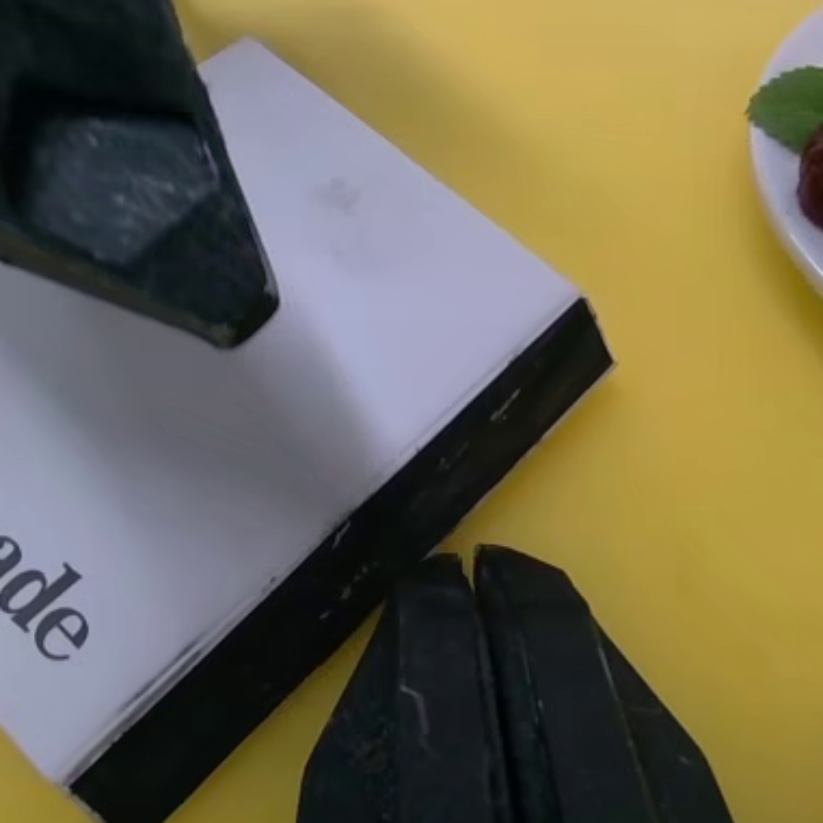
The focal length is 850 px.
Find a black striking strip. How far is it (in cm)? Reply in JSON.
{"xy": [143, 778], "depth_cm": 8.4}
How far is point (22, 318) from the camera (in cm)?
10.4
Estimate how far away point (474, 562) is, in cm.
9.9
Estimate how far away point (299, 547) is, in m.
0.09
